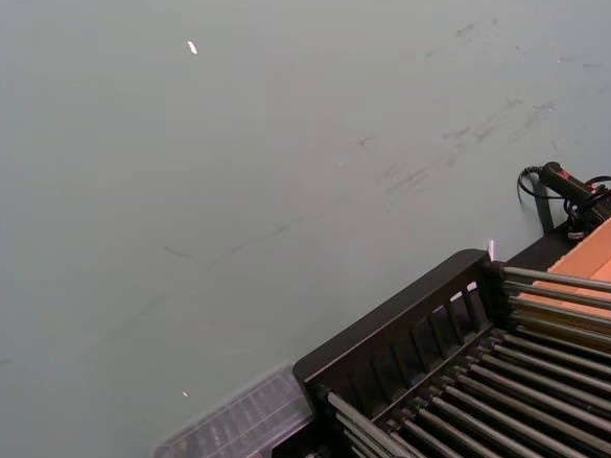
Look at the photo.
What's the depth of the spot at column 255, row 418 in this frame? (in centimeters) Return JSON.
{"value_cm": 37.3}
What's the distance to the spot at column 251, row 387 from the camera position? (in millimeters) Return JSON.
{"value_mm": 410}
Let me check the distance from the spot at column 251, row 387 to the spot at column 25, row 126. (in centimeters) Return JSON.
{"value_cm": 30.3}
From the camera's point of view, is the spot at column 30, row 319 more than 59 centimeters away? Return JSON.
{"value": false}
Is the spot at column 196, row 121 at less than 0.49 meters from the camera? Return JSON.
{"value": true}
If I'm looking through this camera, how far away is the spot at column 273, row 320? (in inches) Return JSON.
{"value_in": 16.4}
